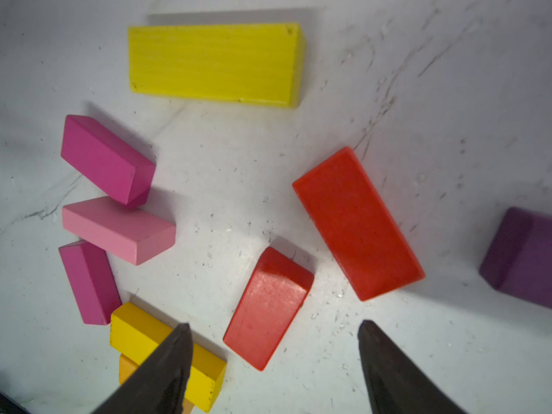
How much farther forward along the approach axis is the red block at (269, 308) than the fingertips? Report lengths in m. A rough figure will do.
0.02 m.
